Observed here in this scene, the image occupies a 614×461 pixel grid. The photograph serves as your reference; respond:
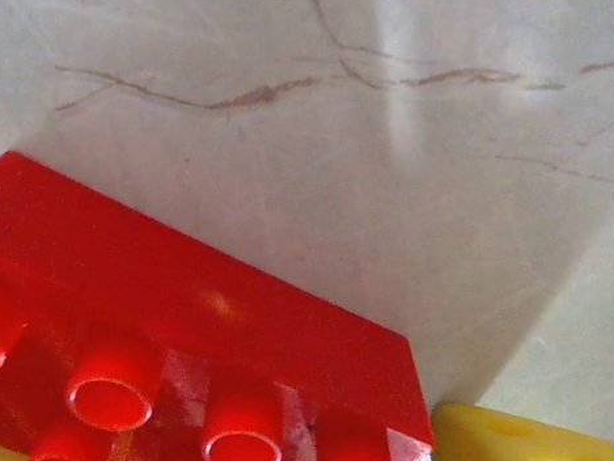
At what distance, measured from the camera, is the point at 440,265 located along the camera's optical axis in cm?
7.3

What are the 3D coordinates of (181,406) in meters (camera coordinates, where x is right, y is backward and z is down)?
(-0.015, -0.060, 0.021)

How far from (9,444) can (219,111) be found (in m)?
0.05

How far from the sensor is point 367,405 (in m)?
0.06

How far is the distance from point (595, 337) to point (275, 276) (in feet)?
0.16

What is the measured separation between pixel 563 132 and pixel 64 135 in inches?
2.36

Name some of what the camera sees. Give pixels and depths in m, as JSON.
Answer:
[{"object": "long red lego", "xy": [160, 300], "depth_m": 0.057}]

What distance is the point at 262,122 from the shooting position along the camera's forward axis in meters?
0.06

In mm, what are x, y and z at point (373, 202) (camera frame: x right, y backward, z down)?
(8, -68, -4)

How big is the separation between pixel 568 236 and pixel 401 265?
22 mm

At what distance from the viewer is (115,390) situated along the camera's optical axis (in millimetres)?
53

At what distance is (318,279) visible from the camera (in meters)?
0.07

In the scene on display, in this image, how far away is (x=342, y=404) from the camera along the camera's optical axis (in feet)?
0.20

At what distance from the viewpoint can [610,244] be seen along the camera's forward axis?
7.3 cm

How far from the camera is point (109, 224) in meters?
0.06
